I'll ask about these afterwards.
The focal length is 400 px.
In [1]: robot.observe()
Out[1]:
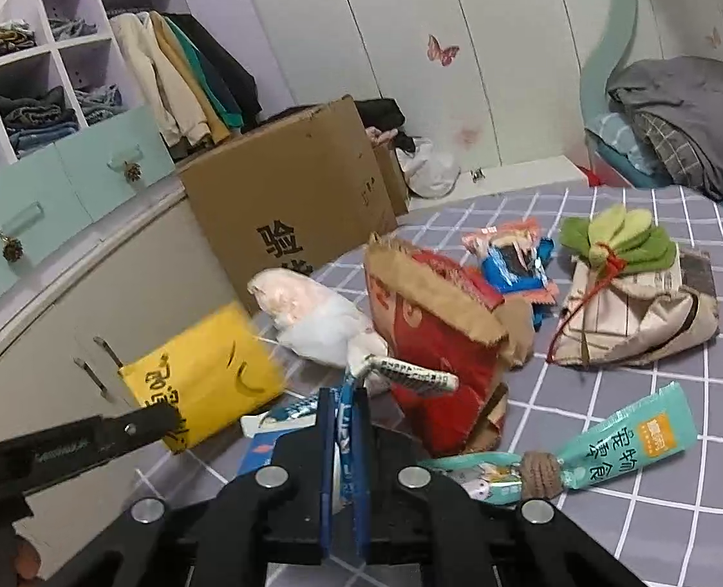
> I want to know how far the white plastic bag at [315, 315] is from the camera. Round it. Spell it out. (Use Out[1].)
ten inches
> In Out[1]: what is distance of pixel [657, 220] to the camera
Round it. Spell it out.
eleven inches
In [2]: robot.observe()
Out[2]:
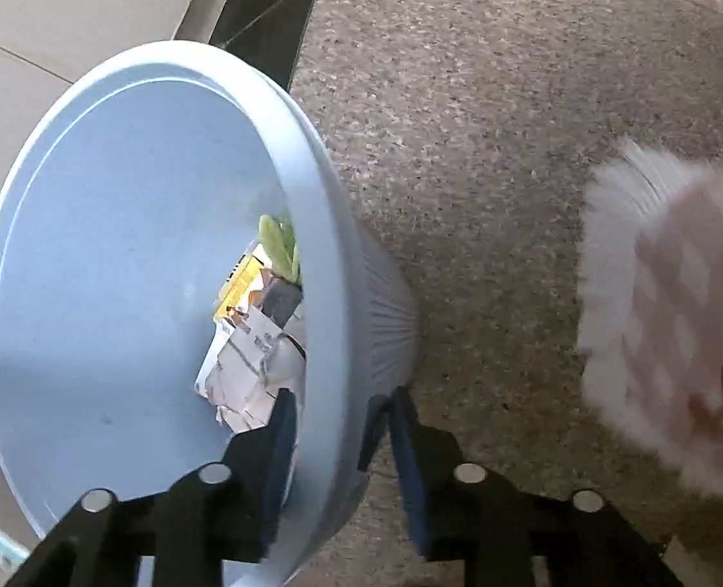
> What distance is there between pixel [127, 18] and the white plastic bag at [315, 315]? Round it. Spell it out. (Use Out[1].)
forty-nine inches
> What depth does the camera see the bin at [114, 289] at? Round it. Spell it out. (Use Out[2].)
nine inches
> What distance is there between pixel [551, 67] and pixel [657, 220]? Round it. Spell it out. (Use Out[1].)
forty-nine inches
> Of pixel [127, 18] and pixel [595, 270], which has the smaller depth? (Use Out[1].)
pixel [595, 270]
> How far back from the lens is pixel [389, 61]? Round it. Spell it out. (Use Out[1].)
fifty-one inches
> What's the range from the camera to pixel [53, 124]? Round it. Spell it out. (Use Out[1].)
twenty-seven inches
